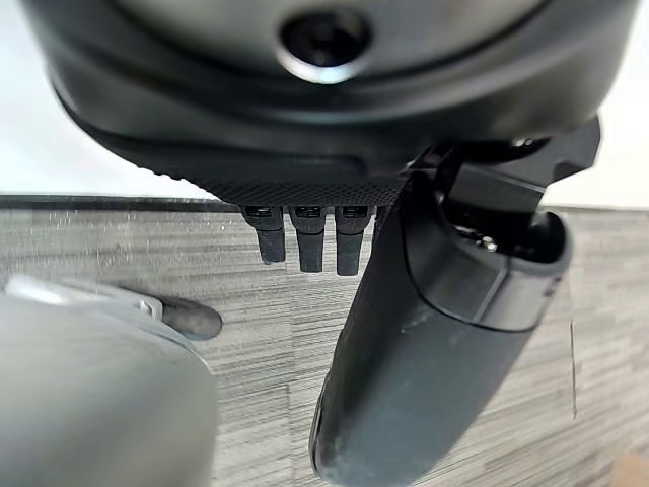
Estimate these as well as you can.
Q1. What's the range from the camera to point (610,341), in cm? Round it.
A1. 111 cm

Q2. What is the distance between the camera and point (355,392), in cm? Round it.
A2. 8 cm

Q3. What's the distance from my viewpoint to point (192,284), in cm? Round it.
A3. 55 cm

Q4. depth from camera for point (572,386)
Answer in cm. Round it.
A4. 100 cm

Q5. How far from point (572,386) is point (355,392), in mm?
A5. 1258 mm

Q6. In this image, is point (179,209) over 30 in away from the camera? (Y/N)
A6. N

